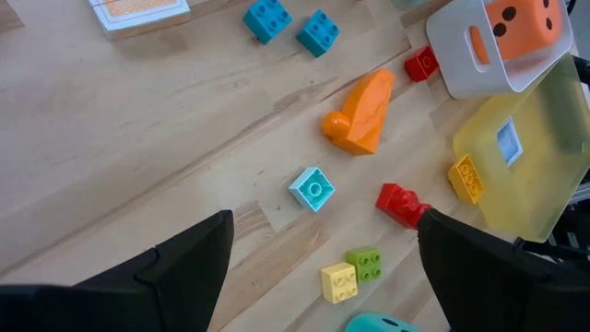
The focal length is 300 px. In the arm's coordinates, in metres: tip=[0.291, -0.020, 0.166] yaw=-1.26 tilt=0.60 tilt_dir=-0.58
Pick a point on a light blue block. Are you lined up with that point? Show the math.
Light blue block: pixel (320, 31)
Going straight down, the gripper lands at: (215, 193)
Error right in the image ~ 0.100 m
Error up in the image ~ 0.161 m
Image right, in the arm's axes = (cos(yaw), sin(yaw)) = (cos(-1.26), sin(-1.26)) = (0.306, -0.952)
Image up, in the arm's axes = (-sin(yaw), cos(yaw)) = (0.952, 0.306)
Move = error right * image right + error up * image up = 0.100 * (0.306, -0.952) + 0.161 * (0.952, 0.306) = (0.184, -0.046) m
Goal = tip + move = (0.291, -0.020) + (0.184, -0.046) = (0.475, -0.066) m
Distance to move = sqrt(0.184**2 + (-0.046)**2) = 0.190 m
Lined up (within 0.02 m)? 0.190 >= 0.02, so no
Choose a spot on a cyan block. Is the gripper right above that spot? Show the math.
Cyan block: pixel (312, 189)
Going straight down, the gripper lands at: (215, 193)
Error right in the image ~ 0.091 m
Error up in the image ~ 0.002 m
Image right, in the arm's axes = (cos(yaw), sin(yaw)) = (cos(-1.26), sin(-1.26)) = (0.306, -0.952)
Image up, in the arm's axes = (-sin(yaw), cos(yaw)) = (0.952, 0.306)
Move = error right * image right + error up * image up = 0.091 * (0.306, -0.952) + 0.002 * (0.952, 0.306) = (0.030, -0.086) m
Goal = tip + move = (0.291, -0.020) + (0.030, -0.086) = (0.321, -0.106) m
Distance to move = sqrt(0.030**2 + (-0.086)**2) = 0.091 m
Lined up (within 0.02 m)? 0.091 >= 0.02, so no
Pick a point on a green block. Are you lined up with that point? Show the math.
Green block: pixel (363, 256)
Going straight down, the gripper lands at: (215, 193)
Error right in the image ~ 0.151 m
Error up in the image ~ -0.072 m
Image right, in the arm's axes = (cos(yaw), sin(yaw)) = (cos(-1.26), sin(-1.26)) = (0.306, -0.952)
Image up, in the arm's axes = (-sin(yaw), cos(yaw)) = (0.952, 0.306)
Move = error right * image right + error up * image up = 0.151 * (0.306, -0.952) + (-0.072) * (0.952, 0.306) = (-0.022, -0.166) m
Goal = tip + move = (0.291, -0.020) + (-0.022, -0.166) = (0.269, -0.186) m
Distance to move = sqrt((-0.022)**2 + (-0.166)**2) = 0.167 m
Lined up (within 0.02 m)? 0.167 >= 0.02, so no
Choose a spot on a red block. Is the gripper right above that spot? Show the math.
Red block: pixel (398, 203)
Going straight down, the gripper lands at: (215, 193)
Error right in the image ~ 0.198 m
Error up in the image ~ -0.016 m
Image right, in the arm's axes = (cos(yaw), sin(yaw)) = (cos(-1.26), sin(-1.26)) = (0.306, -0.952)
Image up, in the arm's axes = (-sin(yaw), cos(yaw)) = (0.952, 0.306)
Move = error right * image right + error up * image up = 0.198 * (0.306, -0.952) + (-0.016) * (0.952, 0.306) = (0.045, -0.193) m
Goal = tip + move = (0.291, -0.020) + (0.045, -0.193) = (0.336, -0.213) m
Distance to move = sqrt(0.045**2 + (-0.193)**2) = 0.198 m
Lined up (within 0.02 m)? 0.198 >= 0.02, so no
